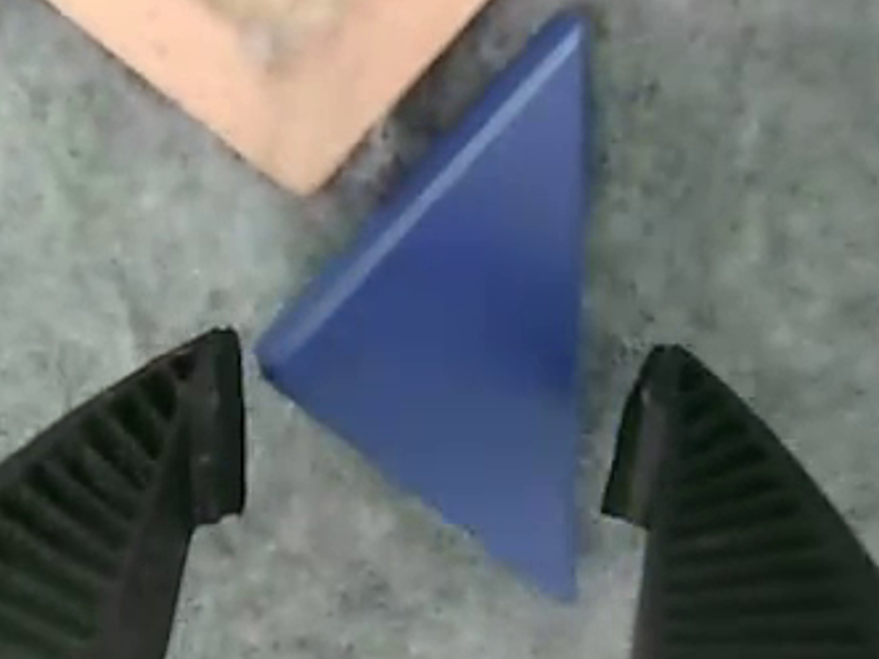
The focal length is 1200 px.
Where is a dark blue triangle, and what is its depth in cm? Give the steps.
Position in the image: (459, 321)
Edges: (296, 299), (582, 305)
Size in the image = √((582 - 296)² + (305 - 299)²) = 286 px
Physical size ≈ 2.8 cm
Distance = focal length × physical size / size in the image = 1200 × 2.8 / 286 = 11.7 cm
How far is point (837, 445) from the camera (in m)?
0.139
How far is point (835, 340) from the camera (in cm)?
13.6
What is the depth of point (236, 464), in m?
0.118
